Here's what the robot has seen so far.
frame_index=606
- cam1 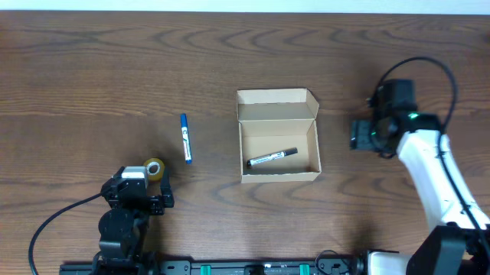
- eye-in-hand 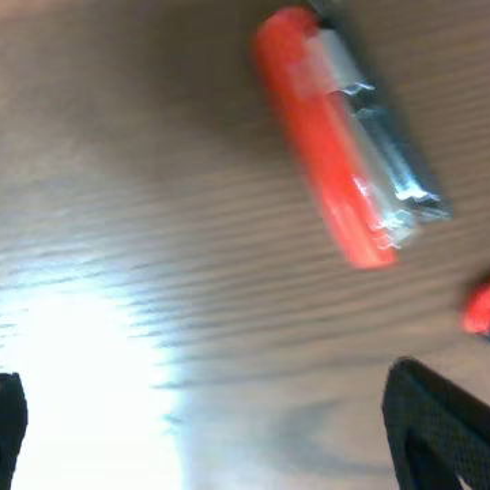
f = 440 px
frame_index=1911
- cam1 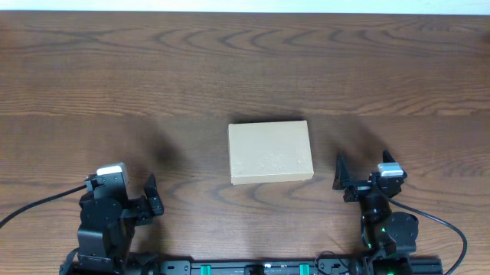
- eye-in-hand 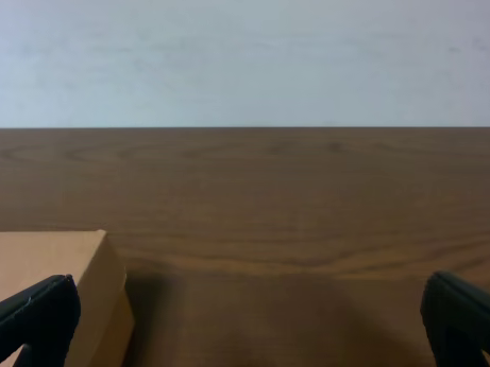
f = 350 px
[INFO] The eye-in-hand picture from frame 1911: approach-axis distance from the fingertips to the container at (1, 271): 3 in.
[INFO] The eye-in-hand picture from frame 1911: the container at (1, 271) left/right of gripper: Left.
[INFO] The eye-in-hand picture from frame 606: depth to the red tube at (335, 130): 6 in.
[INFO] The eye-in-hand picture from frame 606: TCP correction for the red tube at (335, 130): 2 in to the right; 2 in up.
